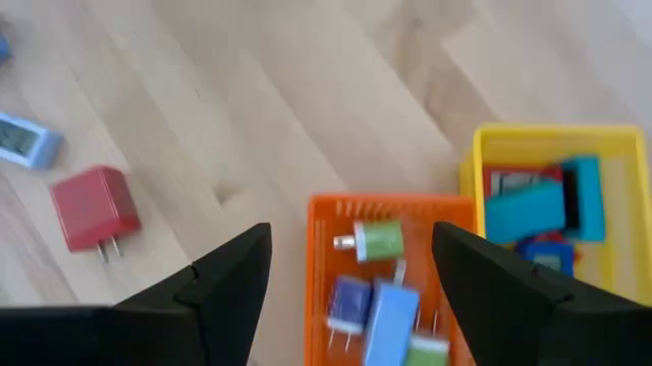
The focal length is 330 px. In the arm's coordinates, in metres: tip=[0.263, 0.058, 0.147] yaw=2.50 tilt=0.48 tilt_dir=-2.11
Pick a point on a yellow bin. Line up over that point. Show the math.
Yellow bin: at (622, 193)
Spot straight below the gripper: (348, 228)
Offset right in the picture ≈ 0.189 m
Offset up in the picture ≈ 0.025 m
Picture right, in the arm's axes = (cos(yaw), sin(yaw)) = (cos(2.50), sin(2.50)) = (-0.801, 0.598)
Picture up, in the arm's axes = (-sin(yaw), cos(yaw)) = (-0.598, -0.801)
Move = offset right * picture right + offset up * picture up = 0.189 * (-0.801, 0.598) + 0.025 * (-0.598, -0.801) = (-0.166, 0.093) m
Target = tip + move = (0.263, 0.058) + (-0.166, 0.093) = (0.097, 0.151) m
Distance to move = sqrt((-0.166)^2 + 0.093^2) = 0.190 m
Already lined up (within 0.02 m)? 0.190 >= 0.02, so no
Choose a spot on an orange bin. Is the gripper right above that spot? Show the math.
Orange bin: at (392, 295)
Spot straight below the gripper: (348, 228)
Offset right in the picture ≈ 0.029 m
Offset up in the picture ≈ -0.043 m
Picture right, in the arm's axes = (cos(yaw), sin(yaw)) = (cos(2.50), sin(2.50)) = (-0.801, 0.598)
Picture up, in the arm's axes = (-sin(yaw), cos(yaw)) = (-0.598, -0.801)
Move = offset right * picture right + offset up * picture up = 0.029 * (-0.801, 0.598) + (-0.043) * (-0.598, -0.801) = (0.002, 0.052) m
Target = tip + move = (0.263, 0.058) + (0.002, 0.052) = (0.265, 0.110) m
Distance to move = sqrt(0.002^2 + 0.052^2) = 0.052 m
Lined up (within 0.02 m)? 0.052 >= 0.02, so no
